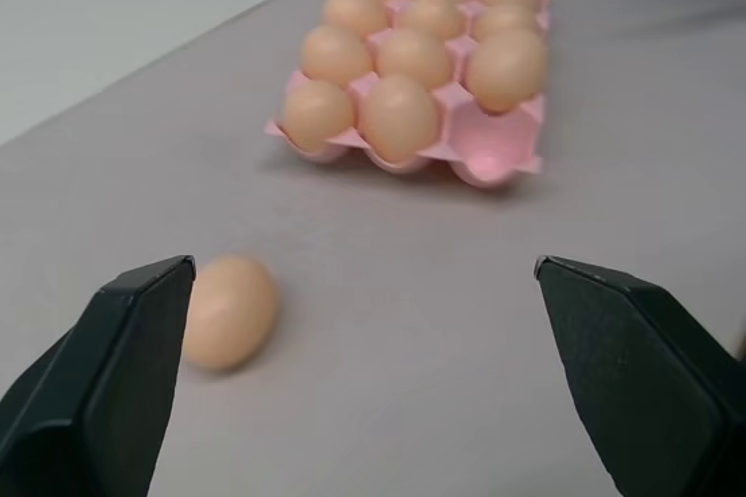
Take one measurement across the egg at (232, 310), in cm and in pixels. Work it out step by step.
Real size ≈ 4.2 cm
Edge pixels: (222, 369), (243, 257)
Size in pixels = √((243 - 222)² + (369 - 257)²) = 114 px
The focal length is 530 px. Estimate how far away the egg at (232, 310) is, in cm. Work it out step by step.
Depth = focal length × real size / size in pixels = 530 × 4.2 / 114 = 19.5 cm
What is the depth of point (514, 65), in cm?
26.2
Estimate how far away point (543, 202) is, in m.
0.248
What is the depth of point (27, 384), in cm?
6.4
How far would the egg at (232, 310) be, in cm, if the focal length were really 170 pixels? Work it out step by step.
Depth = focal length × real size / size in pixels = 170 × 4.2 / 114 = 6.3 cm
